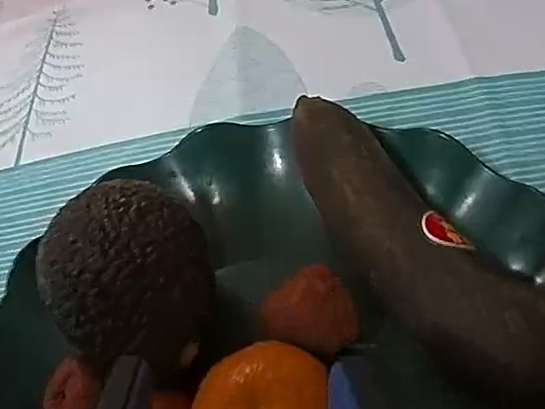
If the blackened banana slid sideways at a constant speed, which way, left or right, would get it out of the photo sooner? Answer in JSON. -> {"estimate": "right"}
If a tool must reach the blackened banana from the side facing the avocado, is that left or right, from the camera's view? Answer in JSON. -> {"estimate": "left"}
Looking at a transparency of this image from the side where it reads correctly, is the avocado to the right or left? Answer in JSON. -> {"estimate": "left"}
